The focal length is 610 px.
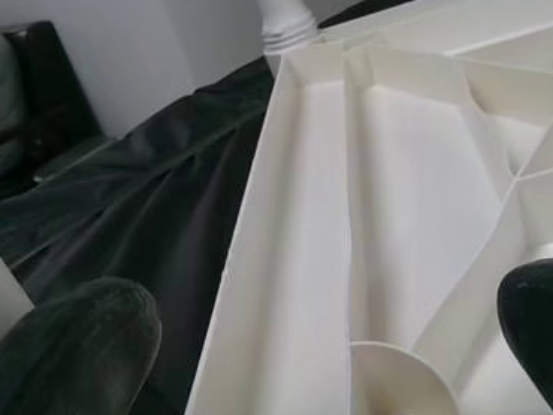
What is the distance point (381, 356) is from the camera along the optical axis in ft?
0.516

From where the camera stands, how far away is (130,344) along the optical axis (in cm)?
8.8

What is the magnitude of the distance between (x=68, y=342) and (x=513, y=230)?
0.587 ft

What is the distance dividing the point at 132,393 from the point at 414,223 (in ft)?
0.589

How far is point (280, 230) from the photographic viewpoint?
27.8 centimetres

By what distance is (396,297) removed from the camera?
212 mm

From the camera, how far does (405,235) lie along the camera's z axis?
245 millimetres

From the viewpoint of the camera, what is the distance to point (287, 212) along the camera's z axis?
0.964 ft

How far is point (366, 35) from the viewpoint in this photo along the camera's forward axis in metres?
0.429

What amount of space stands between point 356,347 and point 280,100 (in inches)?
10.50

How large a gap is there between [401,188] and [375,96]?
14.3 centimetres

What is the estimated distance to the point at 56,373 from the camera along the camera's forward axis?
0.067 m

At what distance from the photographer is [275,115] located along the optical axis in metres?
0.380

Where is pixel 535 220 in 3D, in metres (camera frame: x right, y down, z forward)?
(0.096, 0.005, 0.220)

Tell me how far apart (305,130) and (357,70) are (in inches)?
2.56

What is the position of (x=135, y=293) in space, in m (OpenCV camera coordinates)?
(-0.021, 0.013, 0.091)

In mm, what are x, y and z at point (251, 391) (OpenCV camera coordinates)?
(-8, 58, 185)
